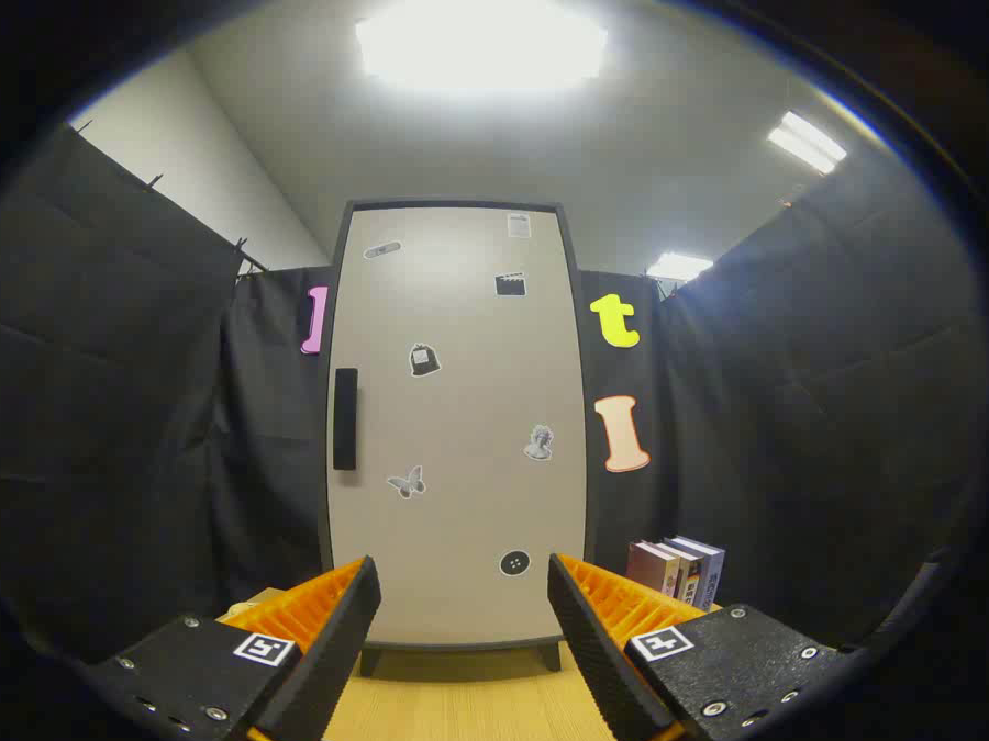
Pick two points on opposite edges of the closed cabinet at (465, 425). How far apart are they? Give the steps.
True span ~ 32.6 cm
Edges: (328, 425), (585, 425)
Span in the image = 585 - 328 = 257 px
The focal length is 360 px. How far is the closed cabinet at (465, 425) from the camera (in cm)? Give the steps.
Distance from the camera = focal length * true span / span in the image = 360 * 32.6 / 257 = 45.7 cm
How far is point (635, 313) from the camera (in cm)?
138.7
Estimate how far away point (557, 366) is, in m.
0.462
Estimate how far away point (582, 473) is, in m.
0.443
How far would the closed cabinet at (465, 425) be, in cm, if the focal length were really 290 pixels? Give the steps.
Distance from the camera = focal length * true span / span in the image = 290 * 32.6 / 257 = 36.8 cm
